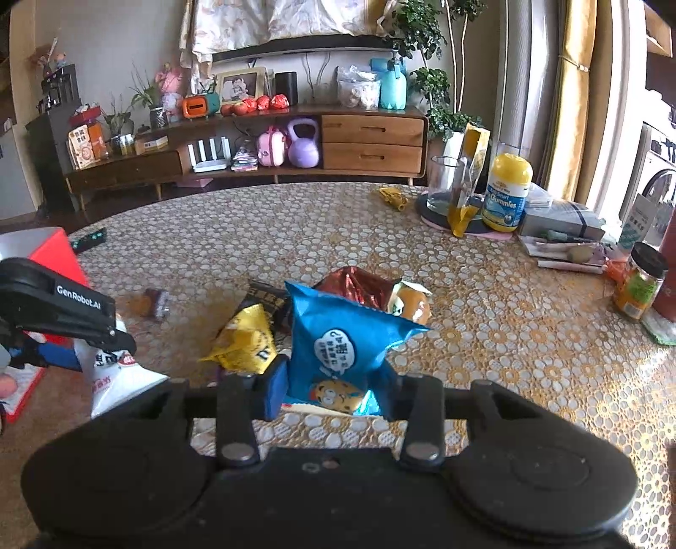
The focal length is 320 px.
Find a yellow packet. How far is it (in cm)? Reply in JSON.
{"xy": [245, 346], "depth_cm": 21.1}
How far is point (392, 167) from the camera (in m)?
1.484
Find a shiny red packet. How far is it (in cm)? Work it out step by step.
Pixel: (350, 283)
Edges: (327, 275), (390, 295)
Apparent size = sqrt((390 - 327)**2 + (295 - 275)**2) = 66 px
True size ~ 5.1 cm
Distance from the camera = focal length * true size / apparent size = 320 * 5.1 / 66 = 24.7 cm
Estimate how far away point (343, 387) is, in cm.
12.3
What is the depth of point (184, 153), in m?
1.587
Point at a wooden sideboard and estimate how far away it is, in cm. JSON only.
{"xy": [360, 142], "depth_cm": 141.9}
